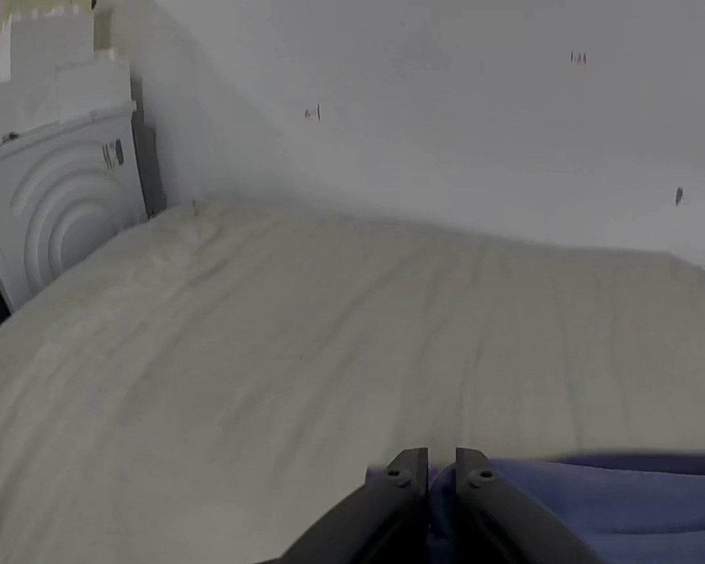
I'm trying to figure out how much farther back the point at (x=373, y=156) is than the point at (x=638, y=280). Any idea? 30.5 cm.
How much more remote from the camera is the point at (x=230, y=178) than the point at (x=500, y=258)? 39.2 cm.
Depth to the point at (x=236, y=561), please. 25.7 cm.
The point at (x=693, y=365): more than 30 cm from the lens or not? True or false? True.
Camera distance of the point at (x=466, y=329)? 51.9 cm.
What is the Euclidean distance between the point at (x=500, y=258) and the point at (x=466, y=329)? 27.7 cm.
